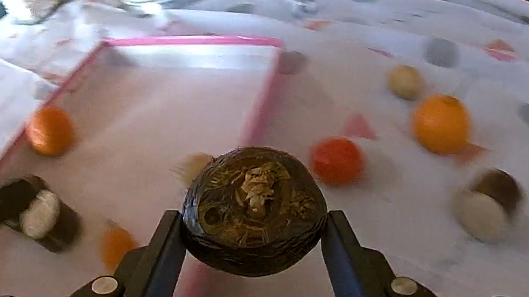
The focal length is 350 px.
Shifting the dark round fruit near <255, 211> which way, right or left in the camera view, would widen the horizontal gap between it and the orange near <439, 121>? Left.
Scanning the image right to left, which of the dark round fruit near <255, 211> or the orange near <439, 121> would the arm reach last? The dark round fruit.
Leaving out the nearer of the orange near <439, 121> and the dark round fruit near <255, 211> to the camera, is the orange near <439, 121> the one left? Yes.
